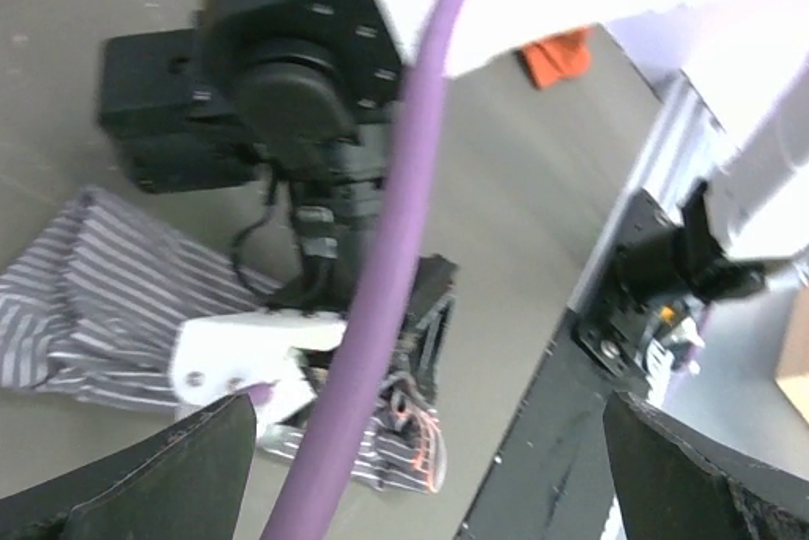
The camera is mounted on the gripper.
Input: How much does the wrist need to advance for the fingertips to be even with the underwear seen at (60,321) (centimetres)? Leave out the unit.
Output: 11.2
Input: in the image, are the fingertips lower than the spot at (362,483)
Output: no
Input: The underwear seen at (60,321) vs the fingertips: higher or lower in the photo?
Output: higher
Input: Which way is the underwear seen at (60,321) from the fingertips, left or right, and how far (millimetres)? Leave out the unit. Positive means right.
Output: -179
